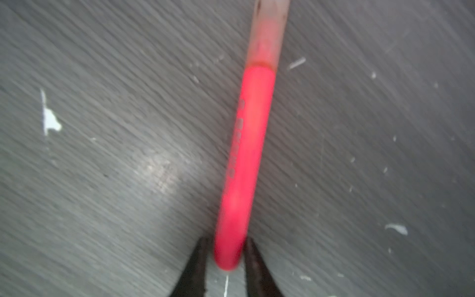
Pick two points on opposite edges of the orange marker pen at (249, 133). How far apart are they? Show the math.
Physical size ≈ 1.5 cm
Edges: (234, 130), (264, 136)
Size in the image = sqrt((264 - 234)^2 + (136 - 130)^2) = 31 px
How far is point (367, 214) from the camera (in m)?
0.101
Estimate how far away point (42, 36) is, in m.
0.078
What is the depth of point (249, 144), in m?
0.078
